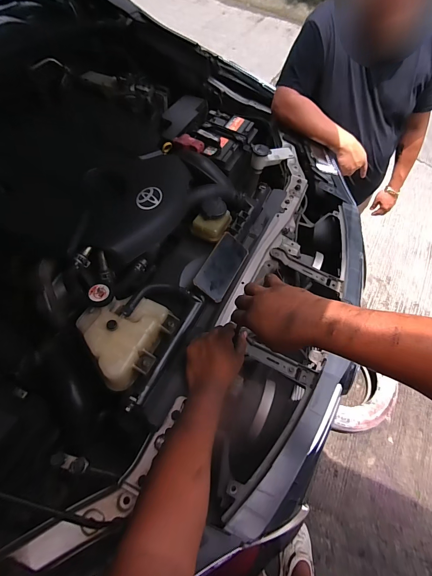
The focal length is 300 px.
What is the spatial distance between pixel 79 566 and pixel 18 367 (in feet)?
1.286

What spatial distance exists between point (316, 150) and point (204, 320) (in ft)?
2.309

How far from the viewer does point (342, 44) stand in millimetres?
894

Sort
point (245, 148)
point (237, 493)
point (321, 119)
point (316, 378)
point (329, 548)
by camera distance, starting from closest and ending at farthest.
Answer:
point (237, 493) → point (316, 378) → point (321, 119) → point (245, 148) → point (329, 548)

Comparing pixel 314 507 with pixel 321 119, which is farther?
pixel 314 507

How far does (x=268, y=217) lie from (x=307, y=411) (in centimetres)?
49.5

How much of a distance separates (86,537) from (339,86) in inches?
49.82

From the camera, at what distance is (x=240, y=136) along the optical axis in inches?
39.00

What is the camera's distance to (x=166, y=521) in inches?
14.07

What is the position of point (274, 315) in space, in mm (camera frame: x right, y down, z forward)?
(81, 37, 416)

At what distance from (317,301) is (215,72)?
3.444 feet

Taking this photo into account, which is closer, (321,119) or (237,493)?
(237,493)

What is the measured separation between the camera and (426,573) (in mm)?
1270

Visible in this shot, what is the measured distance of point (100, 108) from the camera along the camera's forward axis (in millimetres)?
851

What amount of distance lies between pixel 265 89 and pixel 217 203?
0.587 meters

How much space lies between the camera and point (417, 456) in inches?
59.65

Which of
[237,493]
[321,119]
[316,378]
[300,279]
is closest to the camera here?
[237,493]

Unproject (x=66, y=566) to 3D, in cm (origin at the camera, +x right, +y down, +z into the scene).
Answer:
(-20.9, 39.2, 44.8)

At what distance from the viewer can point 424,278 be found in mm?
2004

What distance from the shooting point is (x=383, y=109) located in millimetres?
961

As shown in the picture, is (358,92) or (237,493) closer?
(237,493)

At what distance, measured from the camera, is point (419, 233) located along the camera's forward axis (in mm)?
2173

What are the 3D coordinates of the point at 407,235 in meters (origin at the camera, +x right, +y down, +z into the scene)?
(1.411, -0.389, 2.161)
